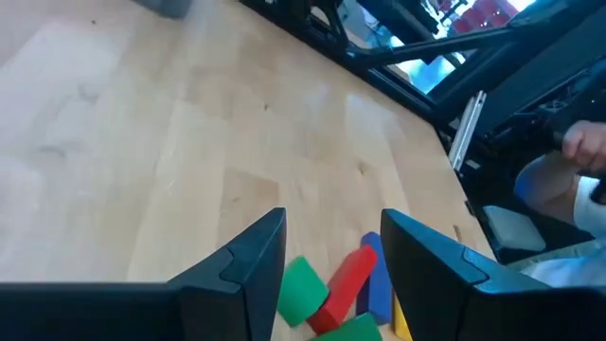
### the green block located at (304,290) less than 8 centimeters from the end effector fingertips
no

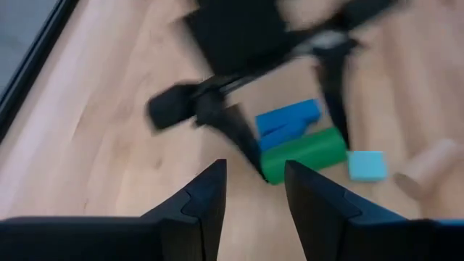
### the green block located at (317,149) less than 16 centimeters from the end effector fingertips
yes

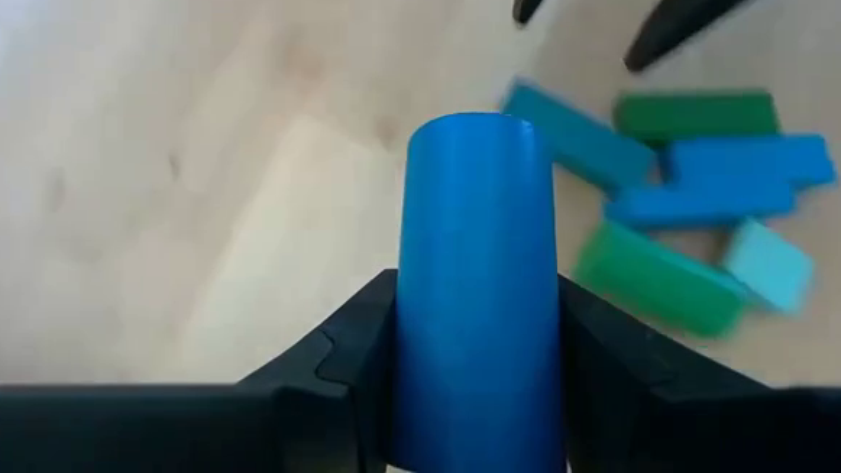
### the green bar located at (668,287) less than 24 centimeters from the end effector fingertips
yes

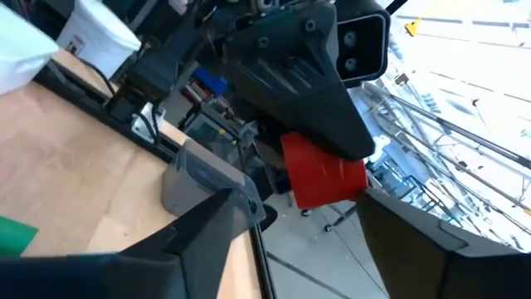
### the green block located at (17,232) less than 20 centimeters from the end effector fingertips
no

